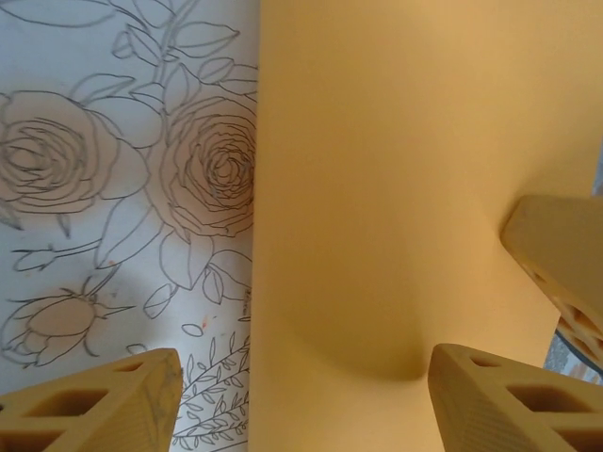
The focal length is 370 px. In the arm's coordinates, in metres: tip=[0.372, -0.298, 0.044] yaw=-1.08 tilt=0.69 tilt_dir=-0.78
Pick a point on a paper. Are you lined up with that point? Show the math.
Paper: at (128, 99)
Where the gripper would land if lowered vertically: (278, 344)
Gap right in the picture ≈ -0.026 m
Gap up in the picture ≈ 0.065 m
Picture right, in the arm's axes = (cos(yaw), sin(yaw)) = (cos(-1.08), sin(-1.08)) = (0.471, -0.882)
Picture up, in the arm's axes = (-sin(yaw), cos(yaw)) = (0.882, 0.471)
Move = gap right · picture right + gap up · picture up = -0.026 · (0.471, -0.882) + 0.065 · (0.882, 0.471) = (0.045, 0.054) m
Target = tip + move = (0.372, -0.298) + (0.045, 0.054) = (0.417, -0.244) m
Distance to move = √(0.045² + 0.054²) = 0.070 m
Lined up (within 0.02 m)? 0.070 ≥ 0.02, so no
